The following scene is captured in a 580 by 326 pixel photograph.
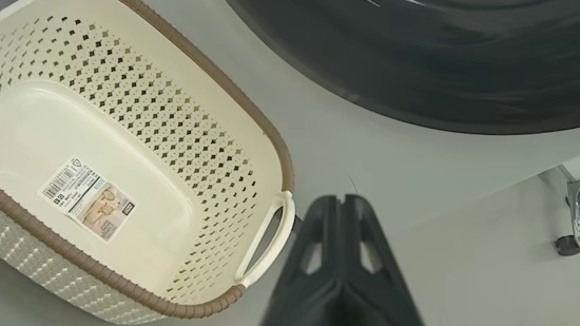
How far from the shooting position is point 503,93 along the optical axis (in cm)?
38.7

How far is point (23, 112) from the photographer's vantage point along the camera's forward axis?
519 millimetres

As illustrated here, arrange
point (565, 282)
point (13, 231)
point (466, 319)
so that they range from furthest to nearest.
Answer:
point (565, 282)
point (466, 319)
point (13, 231)

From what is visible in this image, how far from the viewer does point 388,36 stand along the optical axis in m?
0.406

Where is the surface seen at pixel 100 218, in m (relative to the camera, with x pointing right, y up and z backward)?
(-0.182, -0.054, -0.520)

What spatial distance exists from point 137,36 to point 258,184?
18.7cm

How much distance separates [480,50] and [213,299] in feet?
0.949

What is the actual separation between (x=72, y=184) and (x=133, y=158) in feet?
0.235

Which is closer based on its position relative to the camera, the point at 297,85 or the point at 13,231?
the point at 13,231

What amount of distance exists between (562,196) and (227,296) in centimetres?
119.2

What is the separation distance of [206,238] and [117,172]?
115 millimetres

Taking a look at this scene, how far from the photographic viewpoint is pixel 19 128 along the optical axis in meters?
0.511

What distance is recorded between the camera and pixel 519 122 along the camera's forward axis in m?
0.394

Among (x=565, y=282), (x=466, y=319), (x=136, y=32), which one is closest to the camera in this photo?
(x=136, y=32)

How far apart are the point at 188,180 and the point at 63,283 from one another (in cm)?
19.8

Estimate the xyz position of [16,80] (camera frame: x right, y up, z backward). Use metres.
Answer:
(-0.260, 0.079, -0.510)

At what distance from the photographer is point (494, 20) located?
1.256ft

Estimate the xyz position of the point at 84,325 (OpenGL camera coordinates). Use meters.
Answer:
(-0.181, -0.145, -0.483)

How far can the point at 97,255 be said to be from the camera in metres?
0.501

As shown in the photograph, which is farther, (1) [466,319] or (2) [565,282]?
(2) [565,282]

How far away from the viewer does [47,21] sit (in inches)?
18.74

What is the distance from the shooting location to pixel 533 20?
1.210 feet

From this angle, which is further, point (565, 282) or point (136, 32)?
point (565, 282)
